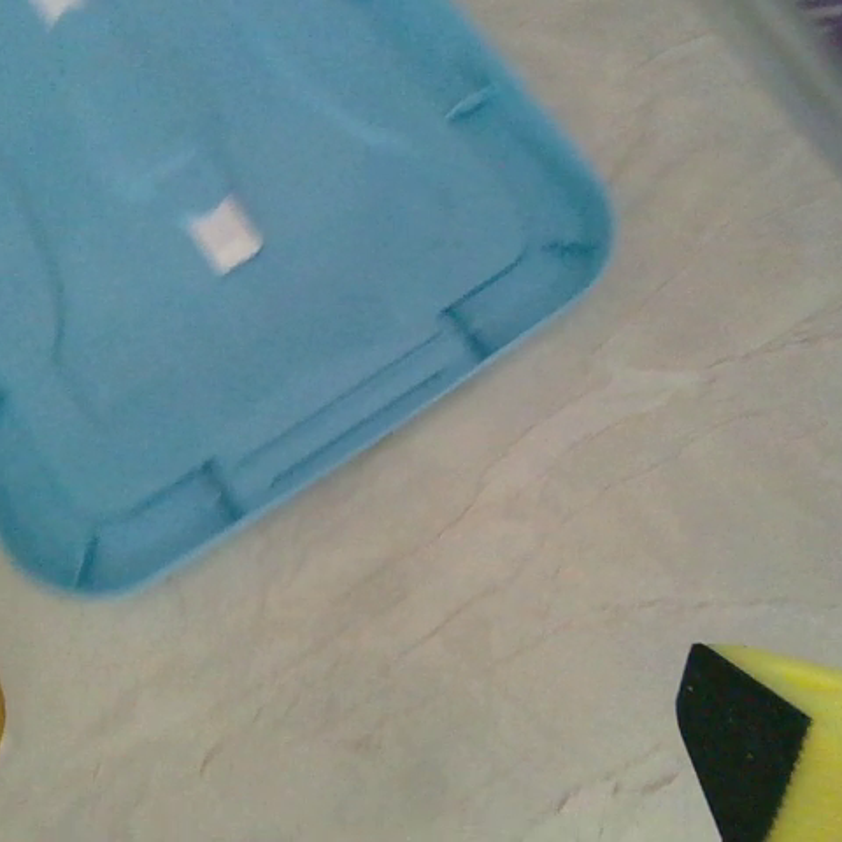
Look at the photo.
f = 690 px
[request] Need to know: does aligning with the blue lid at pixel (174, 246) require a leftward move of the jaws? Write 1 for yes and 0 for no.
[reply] 1
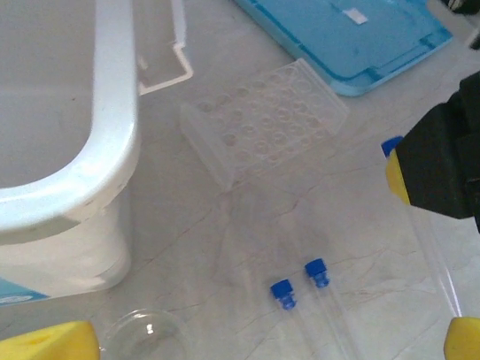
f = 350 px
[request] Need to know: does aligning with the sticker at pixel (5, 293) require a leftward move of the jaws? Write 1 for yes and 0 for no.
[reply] 1
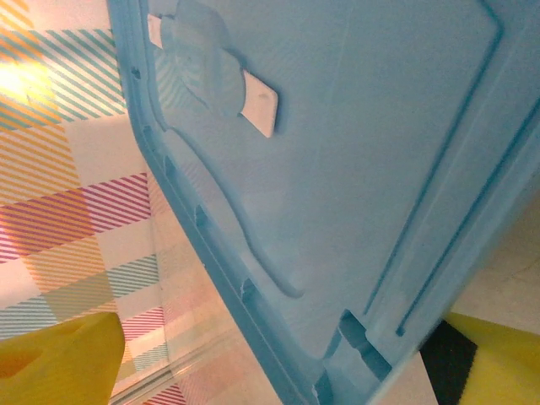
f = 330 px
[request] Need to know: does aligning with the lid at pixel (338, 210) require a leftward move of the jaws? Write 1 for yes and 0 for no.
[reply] 0
